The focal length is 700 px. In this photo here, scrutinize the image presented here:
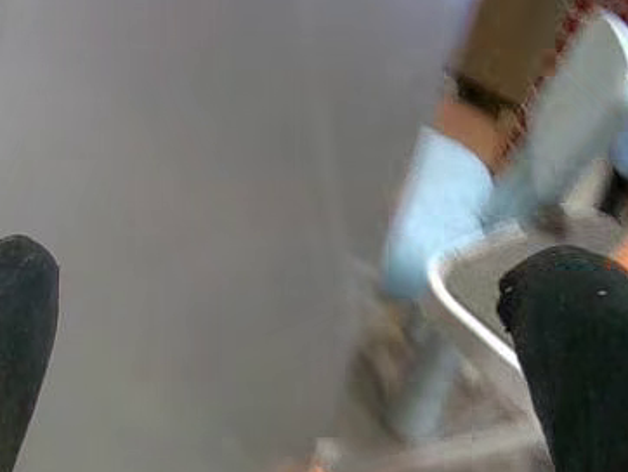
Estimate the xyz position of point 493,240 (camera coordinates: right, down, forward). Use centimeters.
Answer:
(21.8, 0.6, 90.2)

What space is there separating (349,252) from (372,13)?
0.581 ft

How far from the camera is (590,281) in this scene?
91 millimetres

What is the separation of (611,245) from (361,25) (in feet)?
2.279

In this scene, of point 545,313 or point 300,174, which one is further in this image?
point 300,174

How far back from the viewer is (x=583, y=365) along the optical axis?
0.285 ft

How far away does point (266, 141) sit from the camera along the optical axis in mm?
362

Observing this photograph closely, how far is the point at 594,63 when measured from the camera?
99.0cm

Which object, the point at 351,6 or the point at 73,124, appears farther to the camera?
the point at 351,6

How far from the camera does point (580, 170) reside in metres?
0.890

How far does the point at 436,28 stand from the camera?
0.418 metres

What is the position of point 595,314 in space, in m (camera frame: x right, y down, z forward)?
(0.032, 0.009, 0.085)

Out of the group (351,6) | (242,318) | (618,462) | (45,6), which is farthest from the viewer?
(242,318)

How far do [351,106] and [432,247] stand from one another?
57.5cm

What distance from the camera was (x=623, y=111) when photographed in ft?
2.754

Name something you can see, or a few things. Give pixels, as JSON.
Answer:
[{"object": "door", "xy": [99, 87]}]

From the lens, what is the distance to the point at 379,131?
434 millimetres
